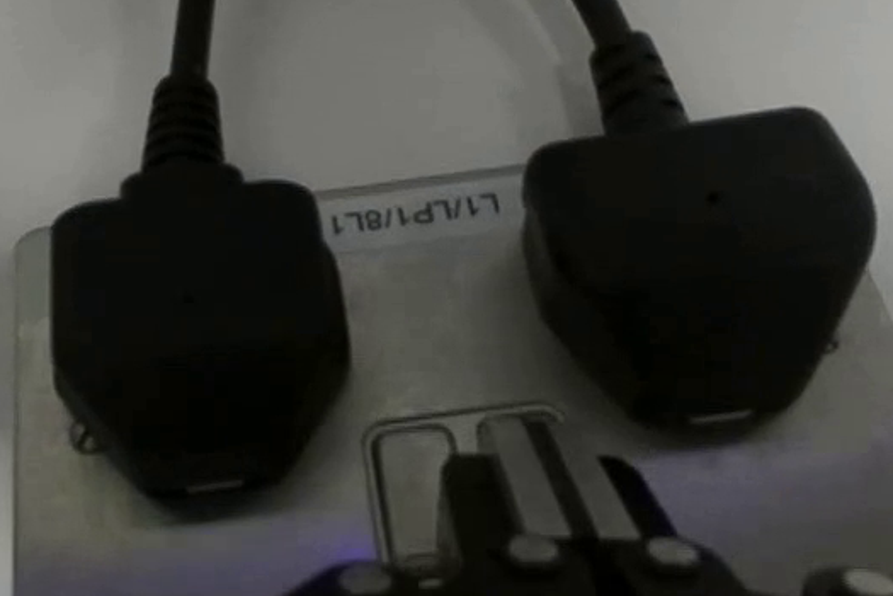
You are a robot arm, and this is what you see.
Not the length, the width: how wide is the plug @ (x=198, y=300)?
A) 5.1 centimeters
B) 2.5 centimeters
A) 5.1 centimeters
